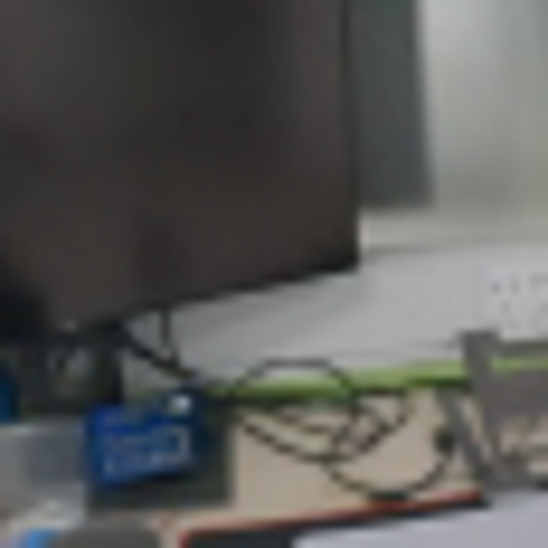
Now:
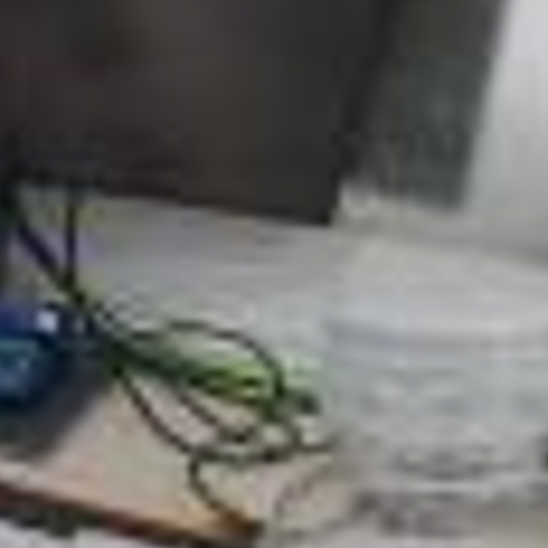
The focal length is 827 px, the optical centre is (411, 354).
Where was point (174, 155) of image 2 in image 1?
[237, 259]
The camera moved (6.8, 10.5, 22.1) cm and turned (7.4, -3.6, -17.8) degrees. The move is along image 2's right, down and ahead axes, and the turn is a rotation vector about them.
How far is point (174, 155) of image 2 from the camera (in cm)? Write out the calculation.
In image 1: (237, 259)
Lens distortion: too large to triangulate
Estimated depth ≈ 53.2 cm
